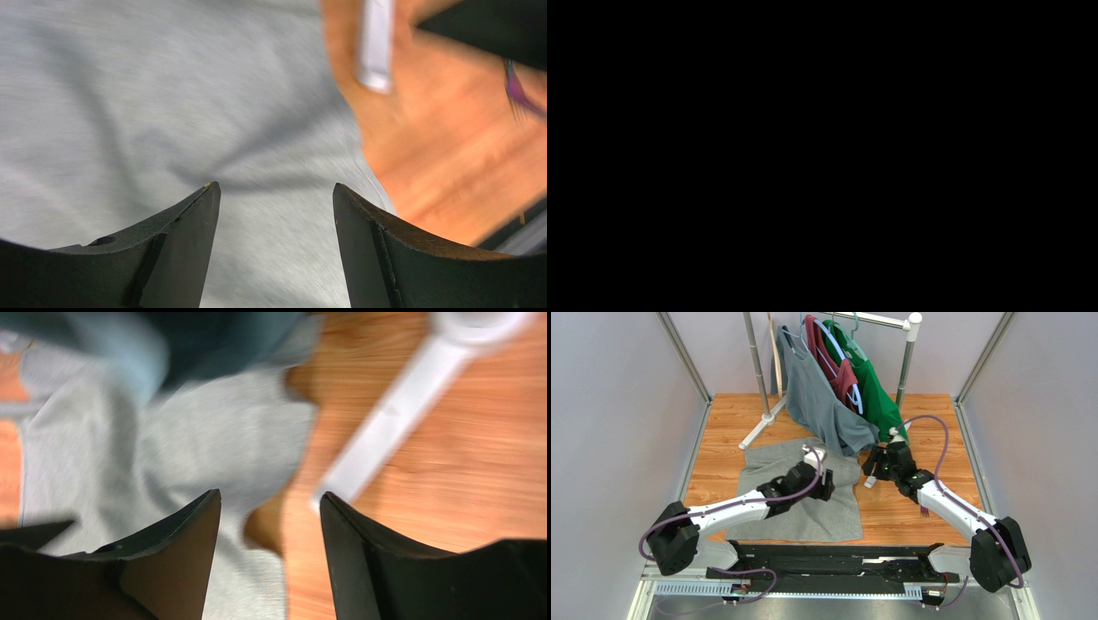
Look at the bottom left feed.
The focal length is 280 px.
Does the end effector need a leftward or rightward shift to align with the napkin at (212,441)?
I'd say left.
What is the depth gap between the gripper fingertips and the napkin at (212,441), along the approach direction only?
The napkin at (212,441): 0.127 meters.
